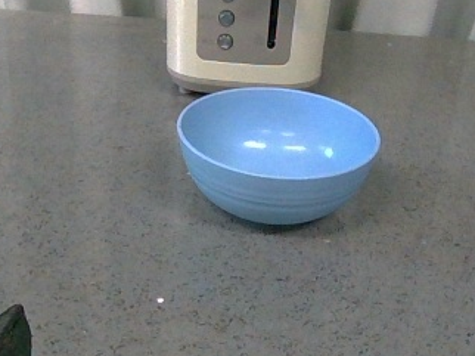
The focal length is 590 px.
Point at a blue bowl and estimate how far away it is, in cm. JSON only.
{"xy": [279, 157], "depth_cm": 44.7}
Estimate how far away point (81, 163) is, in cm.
45.6
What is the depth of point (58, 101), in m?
0.560
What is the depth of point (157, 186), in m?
0.431
